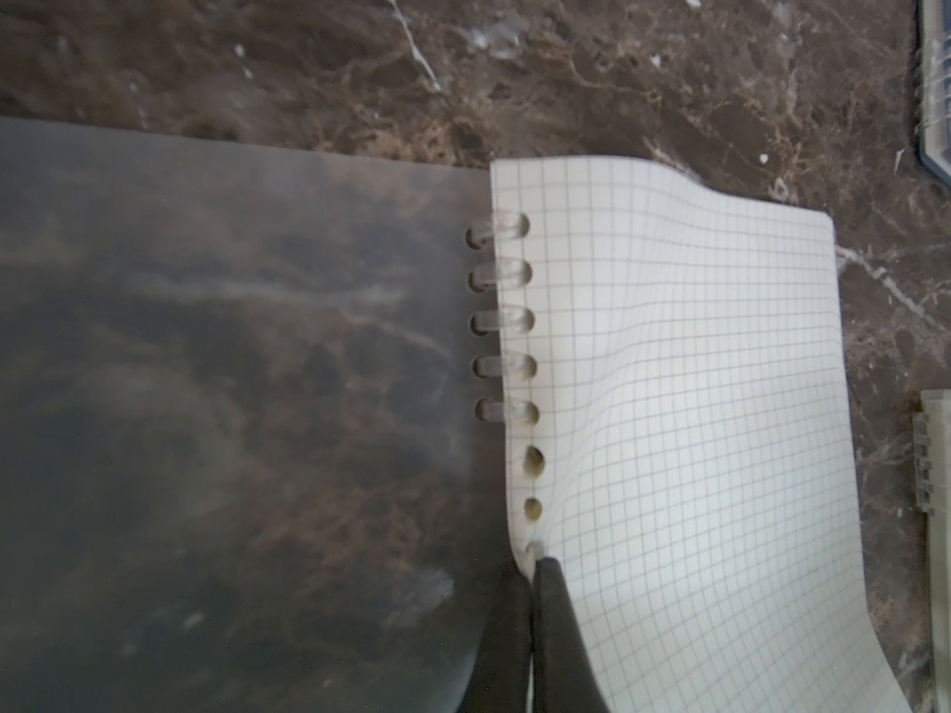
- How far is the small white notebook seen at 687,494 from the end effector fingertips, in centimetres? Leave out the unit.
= 5.4
